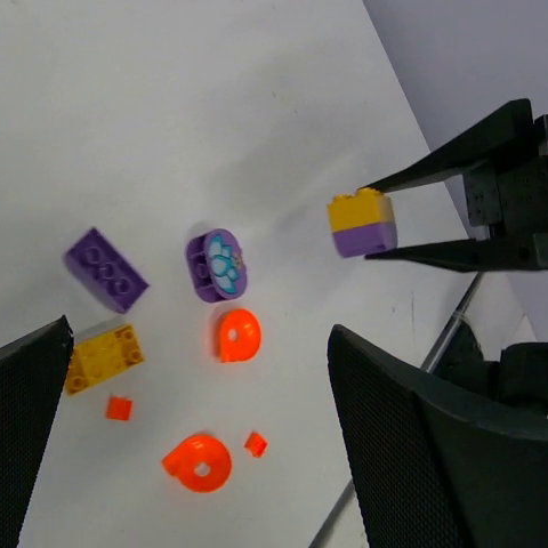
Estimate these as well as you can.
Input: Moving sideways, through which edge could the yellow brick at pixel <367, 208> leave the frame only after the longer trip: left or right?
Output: Left.
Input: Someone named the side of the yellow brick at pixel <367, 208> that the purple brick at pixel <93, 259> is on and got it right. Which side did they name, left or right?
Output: Left.
